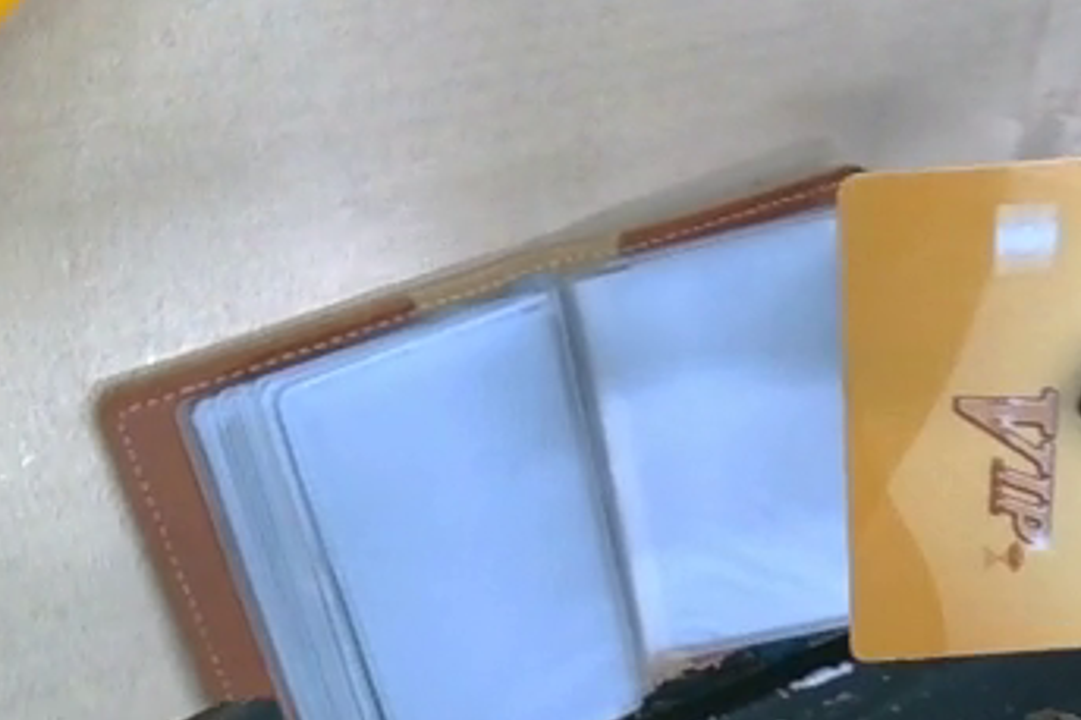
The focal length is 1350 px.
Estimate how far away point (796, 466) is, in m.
0.288
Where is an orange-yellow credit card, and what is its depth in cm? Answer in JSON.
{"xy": [1016, 262], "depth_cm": 18.7}
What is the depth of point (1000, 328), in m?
0.192
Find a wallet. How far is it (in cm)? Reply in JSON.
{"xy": [259, 404], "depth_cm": 23.2}
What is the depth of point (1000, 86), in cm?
31.3
